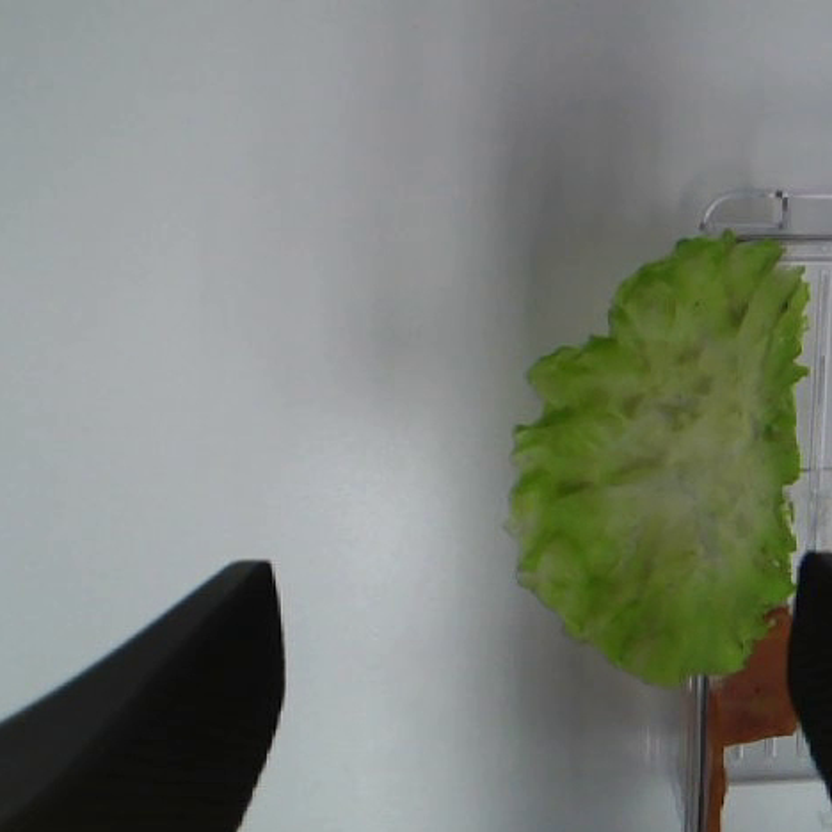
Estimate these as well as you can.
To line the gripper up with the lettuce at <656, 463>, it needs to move 31 mm to the right.
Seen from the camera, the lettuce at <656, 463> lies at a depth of 212 mm.
